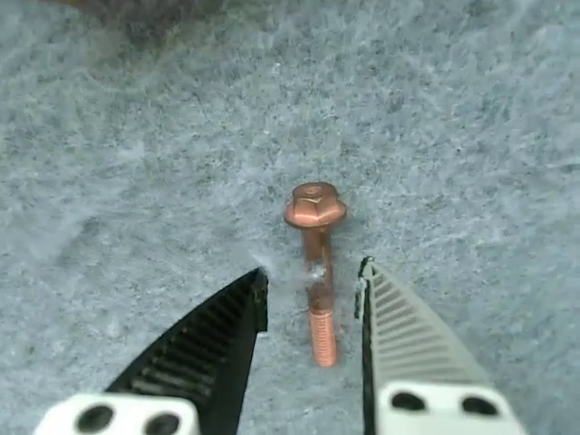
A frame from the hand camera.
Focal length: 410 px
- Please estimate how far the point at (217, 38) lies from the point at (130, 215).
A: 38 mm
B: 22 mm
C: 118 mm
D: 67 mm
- D: 67 mm
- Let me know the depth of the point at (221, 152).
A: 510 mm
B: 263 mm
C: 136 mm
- C: 136 mm
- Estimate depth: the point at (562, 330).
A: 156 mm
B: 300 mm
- A: 156 mm
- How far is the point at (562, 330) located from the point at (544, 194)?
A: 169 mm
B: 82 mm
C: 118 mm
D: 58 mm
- D: 58 mm
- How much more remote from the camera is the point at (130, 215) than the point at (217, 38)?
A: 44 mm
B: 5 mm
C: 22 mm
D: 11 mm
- C: 22 mm
